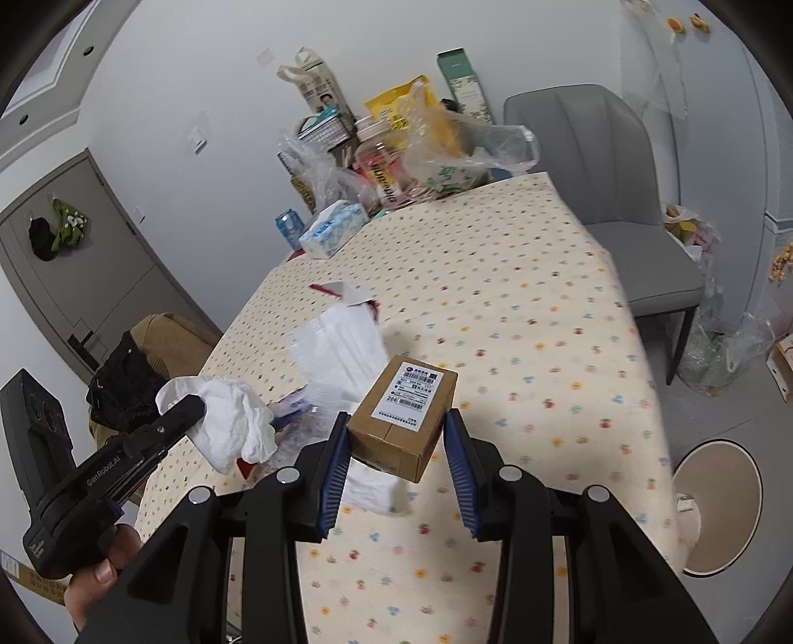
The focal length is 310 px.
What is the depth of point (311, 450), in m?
0.093
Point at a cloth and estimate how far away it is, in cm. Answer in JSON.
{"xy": [494, 287], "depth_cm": 31.6}
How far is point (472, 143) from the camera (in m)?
0.469
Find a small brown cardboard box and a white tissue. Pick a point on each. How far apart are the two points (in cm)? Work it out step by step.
Small brown cardboard box: at (395, 428), depth: about 10.9 cm
White tissue: at (235, 428), depth: about 17.4 cm
Difference across the image: about 10.8 cm
Depth difference = 17.4 - 10.9 = 6.5 cm
Straight-line distance = sqrt(difference across the image^2 + depth difference^2) = sqrt(10.8^2 + 6.5^2) = 12.6 cm
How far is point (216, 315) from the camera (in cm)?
170.3
